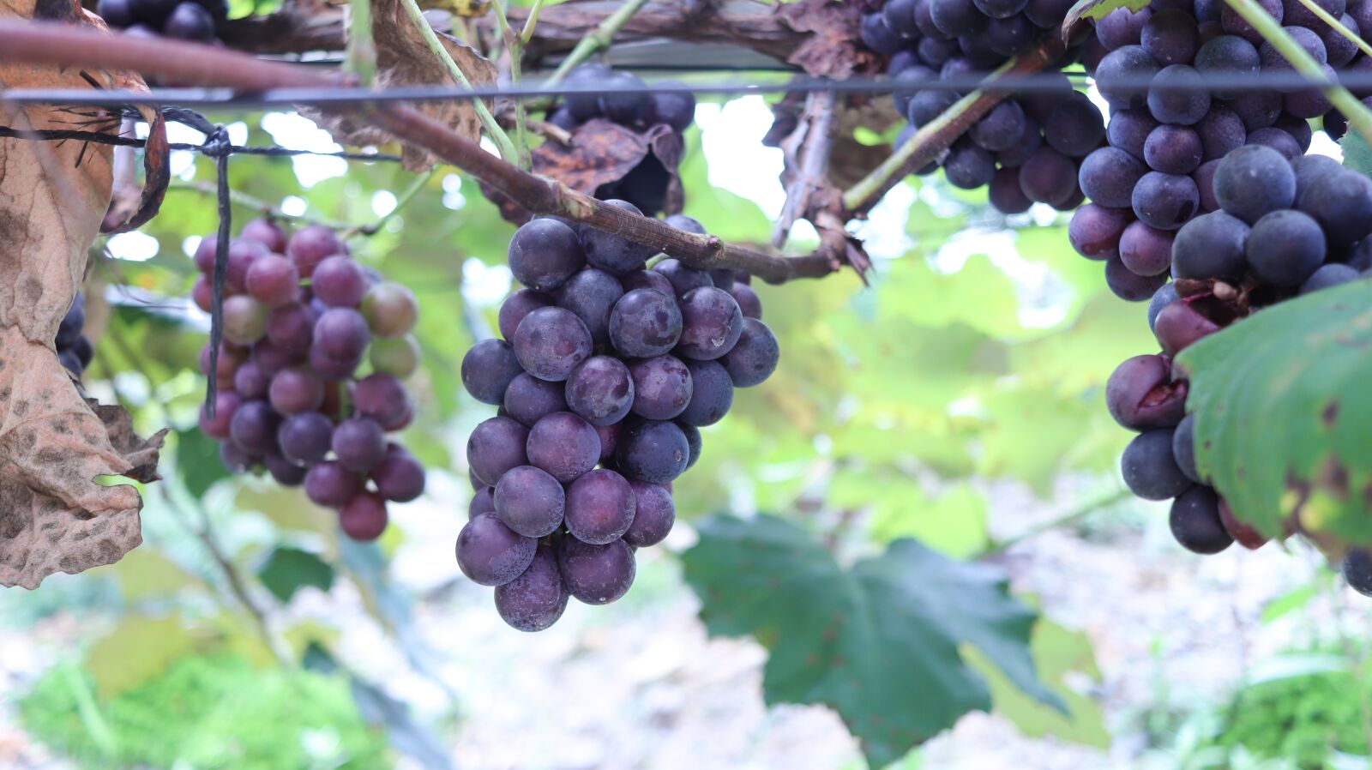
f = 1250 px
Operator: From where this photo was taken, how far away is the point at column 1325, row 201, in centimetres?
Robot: 29.2 centimetres.
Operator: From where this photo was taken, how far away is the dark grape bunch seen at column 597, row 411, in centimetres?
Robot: 32.8 centimetres.
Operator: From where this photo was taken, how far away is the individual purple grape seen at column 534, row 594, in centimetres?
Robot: 33.5 centimetres.
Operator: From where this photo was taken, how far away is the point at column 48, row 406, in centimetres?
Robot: 36.1 centimetres.
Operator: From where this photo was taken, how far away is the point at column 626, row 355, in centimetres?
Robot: 33.8 centimetres.
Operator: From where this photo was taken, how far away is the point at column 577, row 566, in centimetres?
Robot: 33.8 centimetres.
